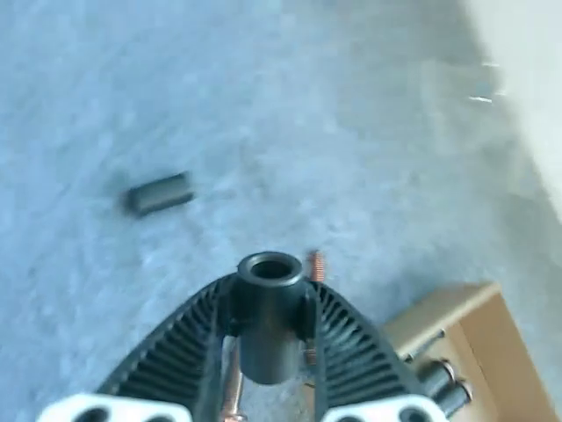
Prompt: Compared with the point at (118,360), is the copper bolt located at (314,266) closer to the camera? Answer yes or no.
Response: No

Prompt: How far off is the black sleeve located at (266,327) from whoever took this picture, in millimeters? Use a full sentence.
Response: The black sleeve located at (266,327) sits 116 millimeters from the camera.

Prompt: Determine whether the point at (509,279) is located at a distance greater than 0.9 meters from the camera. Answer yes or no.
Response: No

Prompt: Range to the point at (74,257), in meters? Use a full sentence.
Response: The point at (74,257) sits 0.215 meters from the camera.

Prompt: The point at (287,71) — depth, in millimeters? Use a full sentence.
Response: The camera sees the point at (287,71) at a depth of 316 millimeters.

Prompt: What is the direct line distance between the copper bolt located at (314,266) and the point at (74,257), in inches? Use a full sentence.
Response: The Euclidean distance from the copper bolt located at (314,266) to the point at (74,257) measures 5.8 inches.

